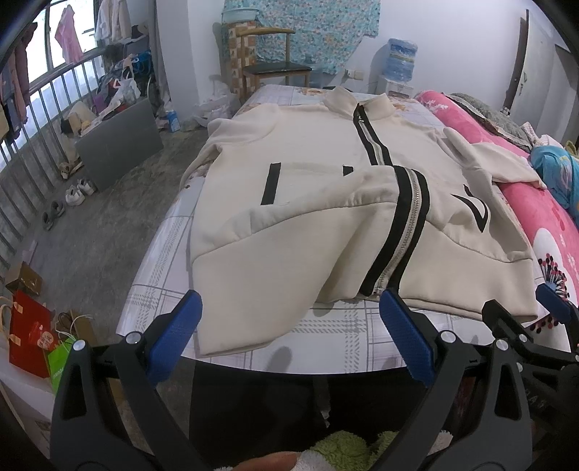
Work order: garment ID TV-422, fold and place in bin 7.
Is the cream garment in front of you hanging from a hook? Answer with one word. No
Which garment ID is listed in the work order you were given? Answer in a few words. Garment ID TV-422
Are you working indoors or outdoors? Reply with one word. Indoors
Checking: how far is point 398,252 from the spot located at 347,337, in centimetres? about 8.8 centimeters
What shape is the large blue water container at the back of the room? It is roughly cylindrical, like a big jug.
